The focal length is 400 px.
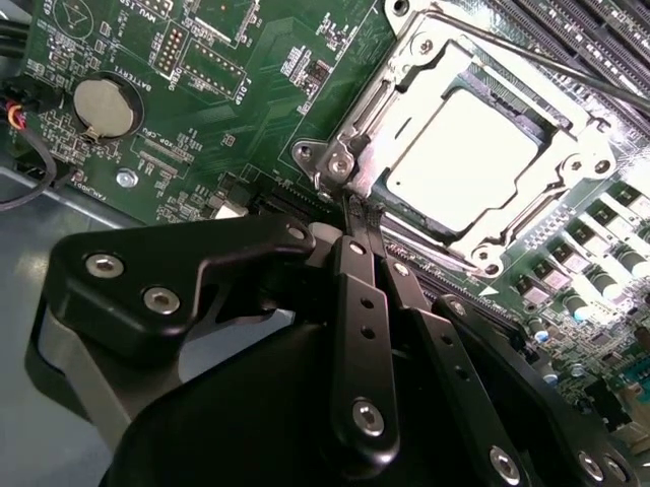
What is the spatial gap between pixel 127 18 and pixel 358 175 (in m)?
0.090

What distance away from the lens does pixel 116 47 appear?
0.130 meters

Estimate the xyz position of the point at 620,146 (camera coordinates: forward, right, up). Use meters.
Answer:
(0.143, 0.107, 0.034)

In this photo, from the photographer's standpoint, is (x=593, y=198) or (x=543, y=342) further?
(x=543, y=342)

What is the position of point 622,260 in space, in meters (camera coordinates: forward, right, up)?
(0.167, 0.125, -0.008)

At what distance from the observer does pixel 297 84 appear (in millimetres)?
135

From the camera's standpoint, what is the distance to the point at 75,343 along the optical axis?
7.0cm

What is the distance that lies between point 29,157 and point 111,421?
123 mm

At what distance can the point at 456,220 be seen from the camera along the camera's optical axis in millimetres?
152

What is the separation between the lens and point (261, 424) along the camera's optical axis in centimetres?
6.5

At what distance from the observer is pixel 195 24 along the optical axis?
12.6 cm

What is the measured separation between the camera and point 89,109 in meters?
0.135

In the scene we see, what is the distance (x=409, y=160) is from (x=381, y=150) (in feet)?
0.035

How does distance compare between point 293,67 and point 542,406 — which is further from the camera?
point 293,67

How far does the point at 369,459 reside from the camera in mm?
60

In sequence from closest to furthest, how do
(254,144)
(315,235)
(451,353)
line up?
(451,353) < (315,235) < (254,144)

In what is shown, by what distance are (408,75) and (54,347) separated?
0.118 m

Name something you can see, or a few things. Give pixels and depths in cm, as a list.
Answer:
- cpu cover (427, 76): 12.6 cm
